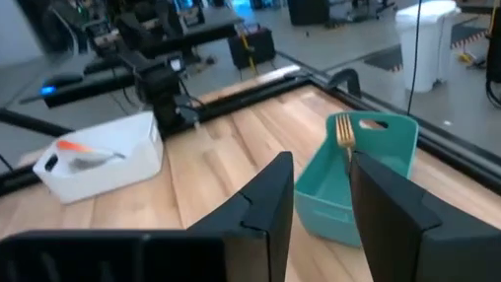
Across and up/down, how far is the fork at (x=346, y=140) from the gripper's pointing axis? right 70 millimetres / down 165 millimetres
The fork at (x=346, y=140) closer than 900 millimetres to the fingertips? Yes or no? yes
